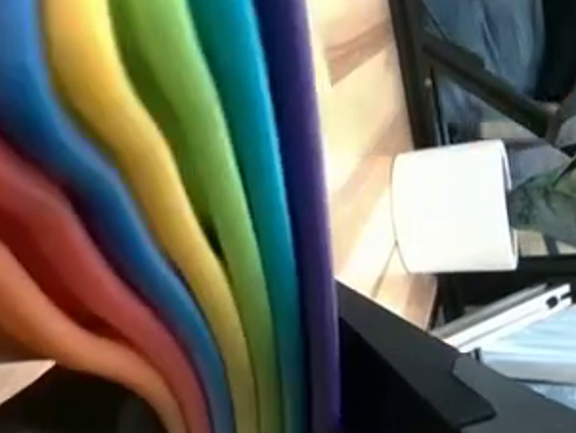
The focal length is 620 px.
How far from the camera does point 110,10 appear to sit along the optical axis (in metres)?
0.057

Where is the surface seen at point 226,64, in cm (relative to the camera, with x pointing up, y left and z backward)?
(1.6, 0.7, -6.4)

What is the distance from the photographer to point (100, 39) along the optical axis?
2.26 inches

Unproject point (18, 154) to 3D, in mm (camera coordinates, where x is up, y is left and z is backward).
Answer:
(6, 27, -59)

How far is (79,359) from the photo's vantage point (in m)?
0.071

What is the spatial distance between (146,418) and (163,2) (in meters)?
0.045

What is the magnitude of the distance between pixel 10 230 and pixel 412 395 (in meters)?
0.047

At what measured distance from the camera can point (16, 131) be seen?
0.058m

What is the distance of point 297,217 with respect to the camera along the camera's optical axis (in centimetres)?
7.4

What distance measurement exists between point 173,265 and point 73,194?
0.60 inches

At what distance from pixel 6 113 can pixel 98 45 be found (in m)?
0.011

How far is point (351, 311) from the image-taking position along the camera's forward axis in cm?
9.3

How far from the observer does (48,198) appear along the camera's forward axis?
0.063 m

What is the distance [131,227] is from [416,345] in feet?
0.127

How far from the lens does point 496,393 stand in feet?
0.229

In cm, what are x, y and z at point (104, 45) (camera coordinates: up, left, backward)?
(1.7, 1.8, -5.8)

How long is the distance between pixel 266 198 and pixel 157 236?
0.52 inches

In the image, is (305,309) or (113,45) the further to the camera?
(305,309)

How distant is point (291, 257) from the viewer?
7.6 centimetres

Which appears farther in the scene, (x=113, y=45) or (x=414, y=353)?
(x=414, y=353)
